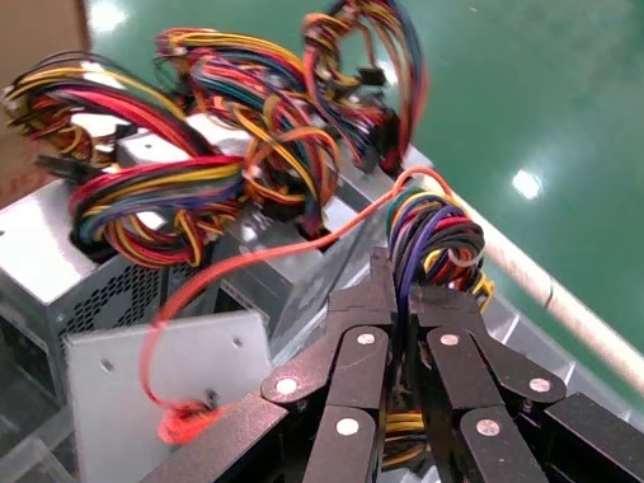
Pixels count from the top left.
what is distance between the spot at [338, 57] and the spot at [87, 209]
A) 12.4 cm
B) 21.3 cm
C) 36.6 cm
B) 21.3 cm
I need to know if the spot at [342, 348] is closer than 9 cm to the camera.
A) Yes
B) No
B) No
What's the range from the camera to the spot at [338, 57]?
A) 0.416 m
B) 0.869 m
A) 0.416 m
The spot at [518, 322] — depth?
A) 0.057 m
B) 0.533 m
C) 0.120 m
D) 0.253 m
B) 0.533 m
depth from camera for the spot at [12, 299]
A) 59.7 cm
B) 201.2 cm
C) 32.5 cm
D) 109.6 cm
C) 32.5 cm
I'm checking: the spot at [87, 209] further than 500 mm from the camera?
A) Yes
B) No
B) No
